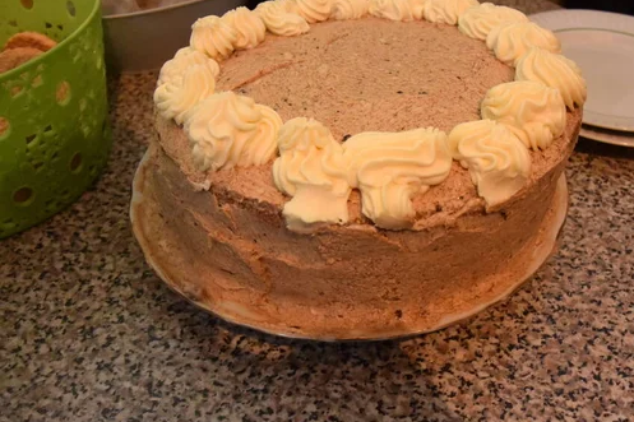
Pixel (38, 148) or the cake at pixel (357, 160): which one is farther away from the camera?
pixel (38, 148)
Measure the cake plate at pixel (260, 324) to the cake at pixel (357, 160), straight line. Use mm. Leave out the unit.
104
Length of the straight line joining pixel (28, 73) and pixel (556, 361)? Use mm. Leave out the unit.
341
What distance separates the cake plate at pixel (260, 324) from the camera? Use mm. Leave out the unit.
554
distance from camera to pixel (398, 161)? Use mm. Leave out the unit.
527
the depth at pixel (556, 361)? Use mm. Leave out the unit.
580
